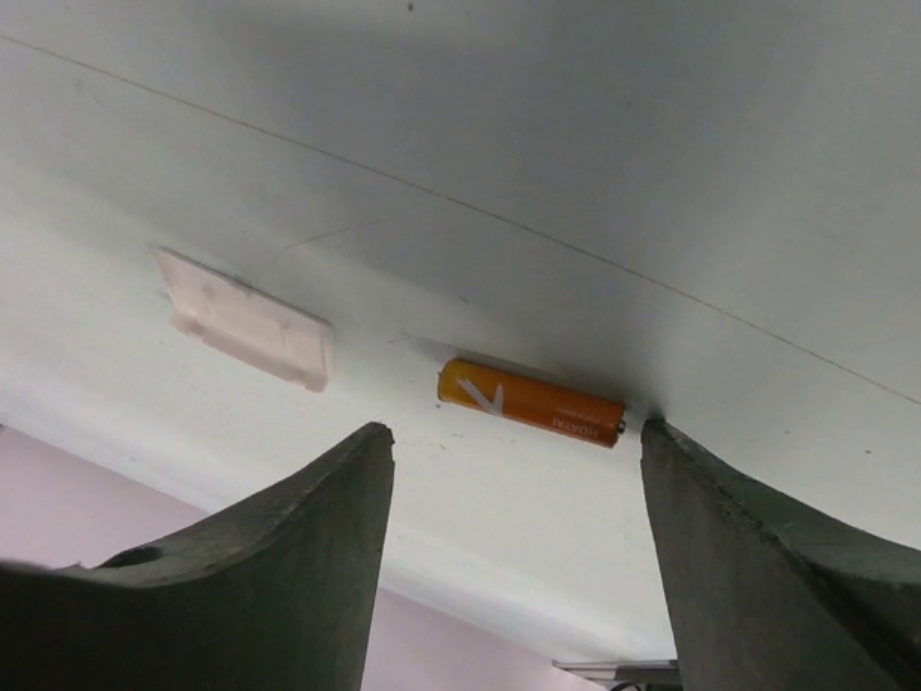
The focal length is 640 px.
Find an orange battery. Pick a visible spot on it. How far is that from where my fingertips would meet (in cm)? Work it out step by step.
Where the fingertips would meet: at (519, 434), depth ~ 14.9 cm
Orange battery: at (482, 388), depth ~ 14.8 cm
Forward = object depth - fingertip depth = 14.8 - 14.9 = -0.1 cm
Right of the fingertips ~ -0.8 cm
Down from the fingertips ~ -1.1 cm
Distance = sqrt(forward**2 + right**2 + down**2) = sqrt((-0.1)**2 + (-0.8)**2 + (-1.1)**2) = 1.4 cm
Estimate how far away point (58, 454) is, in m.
0.76
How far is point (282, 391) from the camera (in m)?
0.23
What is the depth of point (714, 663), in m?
0.10
